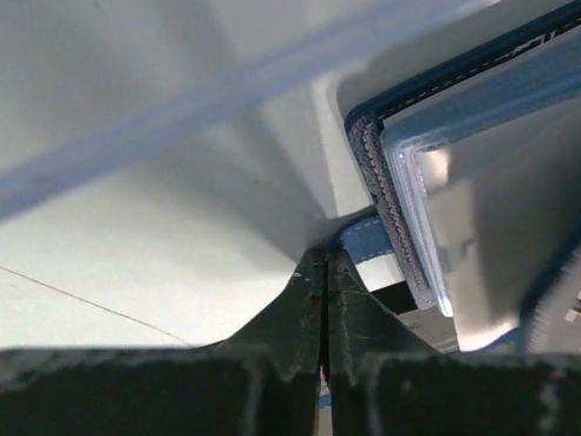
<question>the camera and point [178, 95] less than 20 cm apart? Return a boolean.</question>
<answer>true</answer>
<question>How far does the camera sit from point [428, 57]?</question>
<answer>about 10.2 cm</answer>
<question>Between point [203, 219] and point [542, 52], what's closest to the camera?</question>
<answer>point [542, 52]</answer>
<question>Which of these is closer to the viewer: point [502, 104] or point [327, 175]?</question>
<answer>point [502, 104]</answer>
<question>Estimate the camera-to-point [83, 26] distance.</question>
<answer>about 8.2 cm</answer>
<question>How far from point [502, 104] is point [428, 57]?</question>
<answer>about 1.9 cm</answer>
